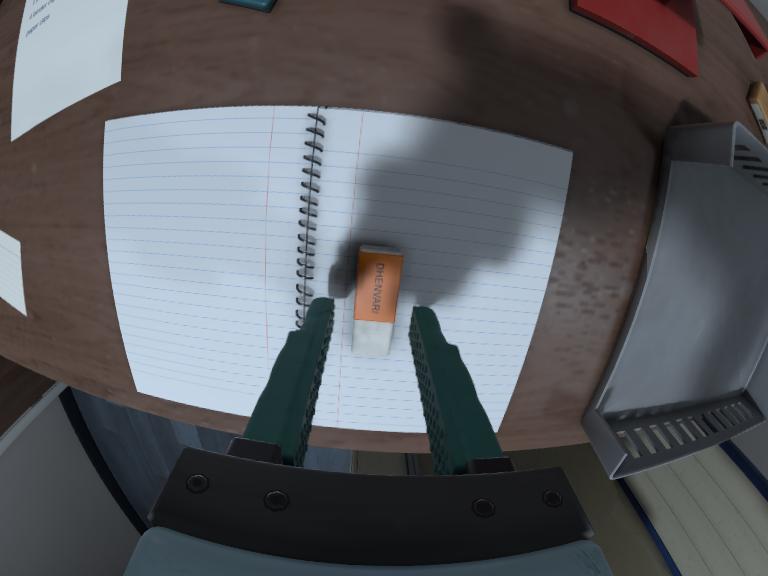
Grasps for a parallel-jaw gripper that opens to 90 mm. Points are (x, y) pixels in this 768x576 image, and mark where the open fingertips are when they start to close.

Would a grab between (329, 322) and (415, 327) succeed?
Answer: Yes

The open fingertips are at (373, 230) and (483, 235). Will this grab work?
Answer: No

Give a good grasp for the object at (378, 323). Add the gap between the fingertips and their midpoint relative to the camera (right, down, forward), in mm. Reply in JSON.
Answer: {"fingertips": [[334, 296], [415, 303]], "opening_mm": 45, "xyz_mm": [-5, 7, 186]}

